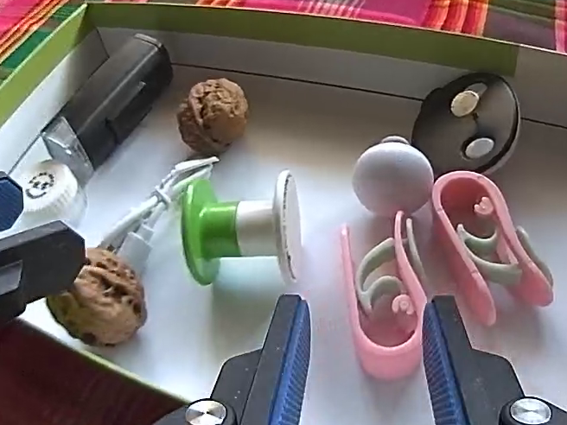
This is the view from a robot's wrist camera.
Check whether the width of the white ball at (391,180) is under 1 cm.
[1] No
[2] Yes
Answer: 1
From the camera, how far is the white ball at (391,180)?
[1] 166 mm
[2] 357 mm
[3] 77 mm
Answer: 1
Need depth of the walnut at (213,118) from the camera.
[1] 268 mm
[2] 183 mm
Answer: 2
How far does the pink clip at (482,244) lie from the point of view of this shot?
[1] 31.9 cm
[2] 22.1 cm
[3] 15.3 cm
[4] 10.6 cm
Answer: 3
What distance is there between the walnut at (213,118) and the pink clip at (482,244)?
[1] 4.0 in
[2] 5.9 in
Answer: 1
